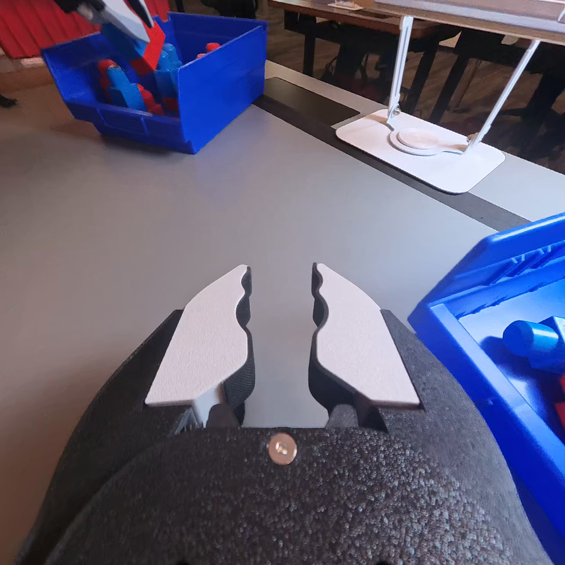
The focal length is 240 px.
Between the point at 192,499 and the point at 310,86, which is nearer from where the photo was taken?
the point at 192,499

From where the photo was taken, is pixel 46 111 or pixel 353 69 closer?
pixel 46 111

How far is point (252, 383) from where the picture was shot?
77 mm

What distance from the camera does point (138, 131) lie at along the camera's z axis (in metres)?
0.343

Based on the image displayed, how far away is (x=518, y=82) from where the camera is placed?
2255 mm

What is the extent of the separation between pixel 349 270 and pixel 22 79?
2.537ft

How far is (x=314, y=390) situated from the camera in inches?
3.00

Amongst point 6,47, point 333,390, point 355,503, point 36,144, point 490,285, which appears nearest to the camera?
point 355,503

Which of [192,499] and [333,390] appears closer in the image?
[192,499]

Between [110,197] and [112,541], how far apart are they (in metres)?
0.358

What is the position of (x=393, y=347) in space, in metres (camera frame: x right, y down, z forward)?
(0.036, 0.021, 0.077)

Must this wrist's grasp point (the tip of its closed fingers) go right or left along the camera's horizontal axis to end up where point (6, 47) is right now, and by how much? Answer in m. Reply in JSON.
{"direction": "left", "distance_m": 0.589}

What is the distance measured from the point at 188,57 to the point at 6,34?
1.259 ft

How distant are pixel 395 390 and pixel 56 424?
22.1cm

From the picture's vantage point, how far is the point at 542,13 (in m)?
0.200

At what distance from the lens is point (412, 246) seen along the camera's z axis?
260 millimetres

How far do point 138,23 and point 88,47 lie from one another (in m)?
0.144

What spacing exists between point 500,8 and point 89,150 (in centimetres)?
52.0

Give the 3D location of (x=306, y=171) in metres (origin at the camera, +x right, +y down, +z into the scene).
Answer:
(0.034, -0.159, 0.340)

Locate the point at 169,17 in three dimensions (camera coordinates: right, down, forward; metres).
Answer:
(-0.218, -0.510, 0.456)

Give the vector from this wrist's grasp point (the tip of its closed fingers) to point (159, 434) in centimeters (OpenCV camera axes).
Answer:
(-2.9, 4.4, -8.9)

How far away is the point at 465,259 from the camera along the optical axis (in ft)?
0.443

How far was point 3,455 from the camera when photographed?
15.3 cm

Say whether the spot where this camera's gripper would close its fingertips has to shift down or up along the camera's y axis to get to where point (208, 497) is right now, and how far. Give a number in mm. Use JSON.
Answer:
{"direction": "down", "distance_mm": 47}

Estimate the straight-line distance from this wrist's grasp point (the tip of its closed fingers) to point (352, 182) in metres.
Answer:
0.243

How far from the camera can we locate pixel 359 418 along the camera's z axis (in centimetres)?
6.5

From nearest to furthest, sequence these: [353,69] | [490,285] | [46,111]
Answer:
[490,285] → [46,111] → [353,69]
